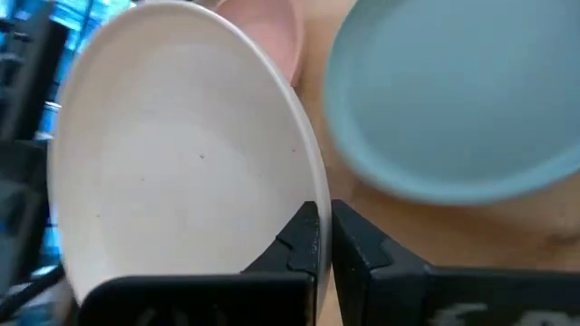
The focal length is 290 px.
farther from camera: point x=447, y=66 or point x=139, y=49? Point x=447, y=66
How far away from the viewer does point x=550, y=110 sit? 17.1 centimetres
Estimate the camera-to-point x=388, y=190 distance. 21.6 centimetres
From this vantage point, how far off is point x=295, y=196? 11.7 centimetres
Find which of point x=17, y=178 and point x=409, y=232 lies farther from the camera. Point x=17, y=178
